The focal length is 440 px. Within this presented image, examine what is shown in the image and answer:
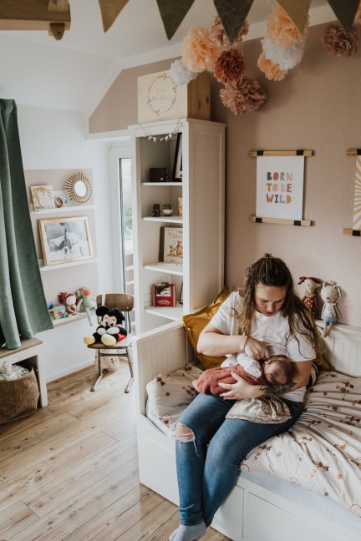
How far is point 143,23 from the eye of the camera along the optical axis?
97.6 inches

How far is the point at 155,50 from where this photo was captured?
300cm

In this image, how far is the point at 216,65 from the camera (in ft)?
7.74

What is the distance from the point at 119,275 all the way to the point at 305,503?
2726 mm

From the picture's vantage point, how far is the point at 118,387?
346 cm

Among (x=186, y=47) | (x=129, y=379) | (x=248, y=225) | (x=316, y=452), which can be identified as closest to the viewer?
(x=316, y=452)

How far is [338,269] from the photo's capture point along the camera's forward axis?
2430 millimetres

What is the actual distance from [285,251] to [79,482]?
1.75 metres

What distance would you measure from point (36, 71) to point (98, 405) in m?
2.38

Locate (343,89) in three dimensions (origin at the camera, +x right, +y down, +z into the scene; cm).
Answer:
(83, -93, 225)

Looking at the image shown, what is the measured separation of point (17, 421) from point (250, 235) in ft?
6.62

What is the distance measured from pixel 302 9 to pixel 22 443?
109 inches

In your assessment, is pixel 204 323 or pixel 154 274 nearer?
pixel 204 323

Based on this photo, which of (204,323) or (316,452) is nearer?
(316,452)

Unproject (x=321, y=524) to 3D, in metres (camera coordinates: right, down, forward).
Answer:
(0.54, 0.97, 1.70)

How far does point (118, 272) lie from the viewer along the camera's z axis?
13.4 feet

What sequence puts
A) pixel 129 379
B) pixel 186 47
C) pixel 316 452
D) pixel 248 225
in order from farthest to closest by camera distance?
pixel 129 379 → pixel 248 225 → pixel 186 47 → pixel 316 452

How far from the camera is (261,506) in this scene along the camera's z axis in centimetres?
187

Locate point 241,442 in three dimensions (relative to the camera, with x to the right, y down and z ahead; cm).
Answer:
(25, 72, 187)

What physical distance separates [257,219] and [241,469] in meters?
1.42

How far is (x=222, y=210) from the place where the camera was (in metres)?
2.83

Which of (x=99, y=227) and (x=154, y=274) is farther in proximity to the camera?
(x=99, y=227)

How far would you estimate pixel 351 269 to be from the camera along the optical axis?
7.79 ft
